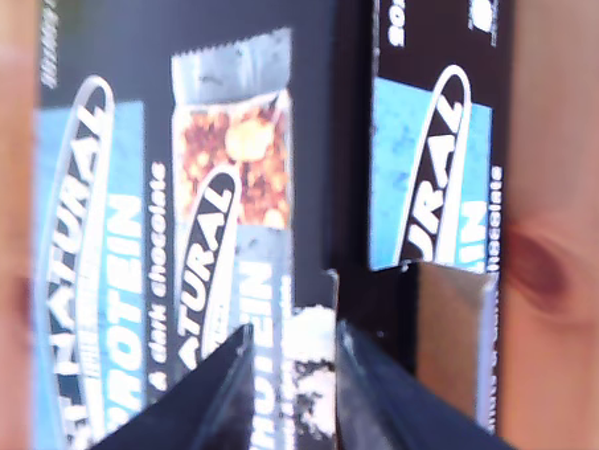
**Question:** I'd like the distance from the camera to pixel 101,230. Reply in plain English.
**Answer:** It's 0.191 m away.

**Question:** Please tell me the depth of pixel 526,421 as seen from the camera. Reply in plain English.
**Answer:** Around 0.207 m.

**Question:** Guess how far pixel 224,106 is from the lens. Reply in plain English.
**Answer:** 0.150 m from the camera.

